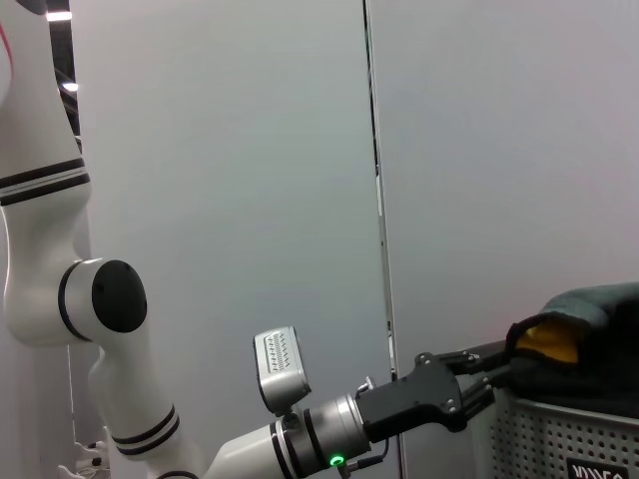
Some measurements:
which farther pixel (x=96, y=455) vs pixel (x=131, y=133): pixel (x=96, y=455)
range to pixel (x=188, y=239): 77.3 cm
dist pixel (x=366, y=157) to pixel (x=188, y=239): 25.0 cm
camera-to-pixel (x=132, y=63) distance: 78.0 cm
